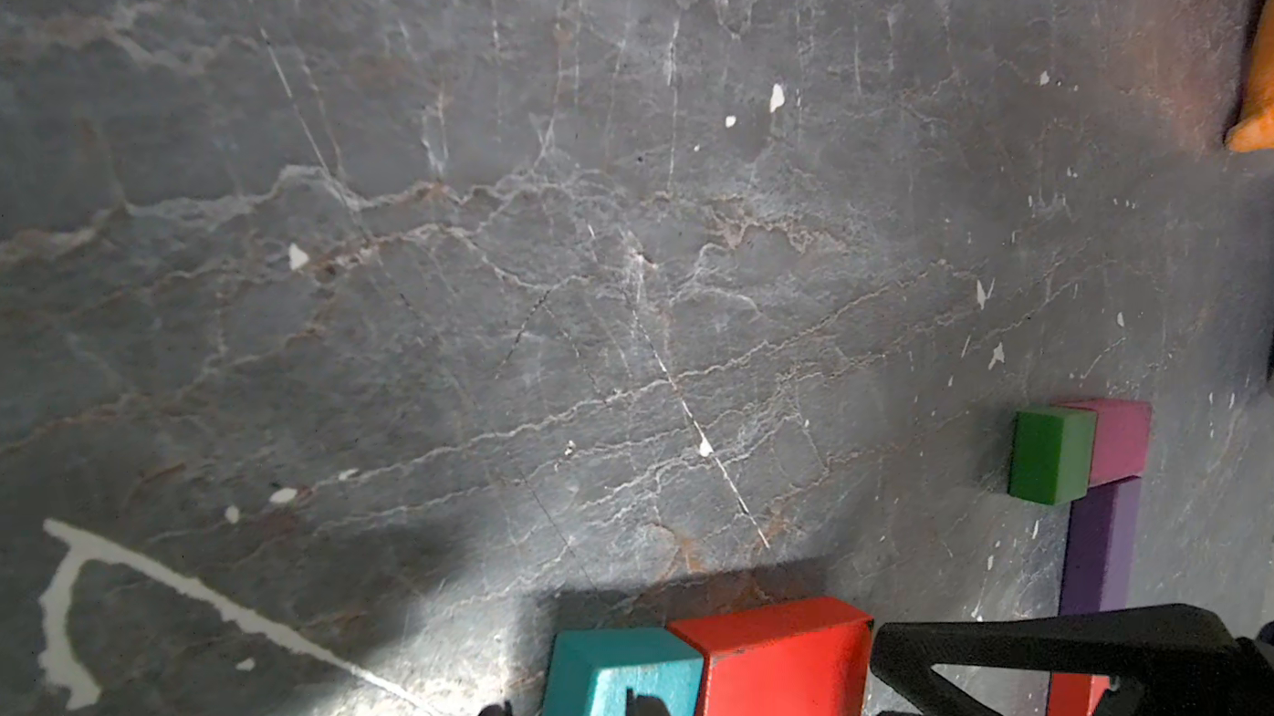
How far off is the small green block at pixel column 1056, row 433 from whoever took this picture? A rough figure will do.
Answer:
about 0.21 meters
Does the small green block at pixel column 1056, row 433 stretch wider than 0.012 meters? Reply YES or NO.
Answer:
YES
Could you estimate how far the red block at pixel column 788, row 654 is from the camera? A rough figure will do.
Answer:
about 0.14 meters
